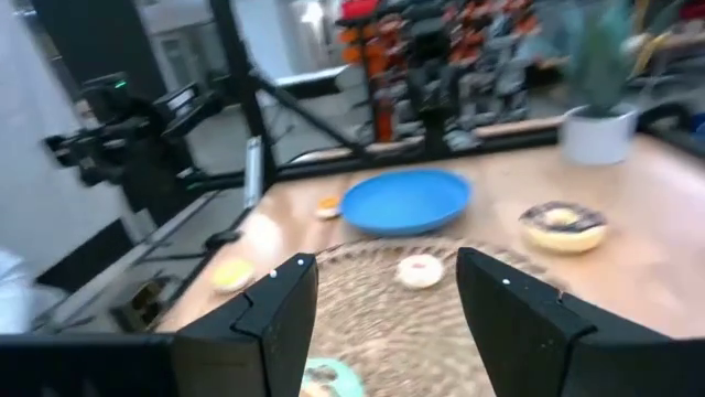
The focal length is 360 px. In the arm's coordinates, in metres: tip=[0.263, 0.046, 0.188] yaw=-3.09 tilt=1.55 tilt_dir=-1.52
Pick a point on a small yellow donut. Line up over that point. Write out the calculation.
Small yellow donut: pixel (234, 275)
Spot straight below the gripper: below the image
Gap right in the image: about -0.197 m
Gap up in the image: about 0.287 m
Image right, in the arm's axes = (cos(yaw), sin(yaw)) = (cos(-3.09), sin(-3.09)) = (-0.999, -0.052)
Image up, in the arm's axes = (-sin(yaw), cos(yaw)) = (0.052, -0.999)
Move = gap right * image right + gap up * image up = -0.197 * (-0.999, -0.052) + 0.287 * (0.052, -0.999) = (0.212, -0.276) m
Goal = tip + move = (0.263, 0.046) + (0.212, -0.276) = (0.475, -0.230) m
Length of the move = sqrt(0.212^2 + (-0.276)^2) = 0.348 m
Lined up before moving (within 0.02 m)? 0.348 >= 0.02, so no
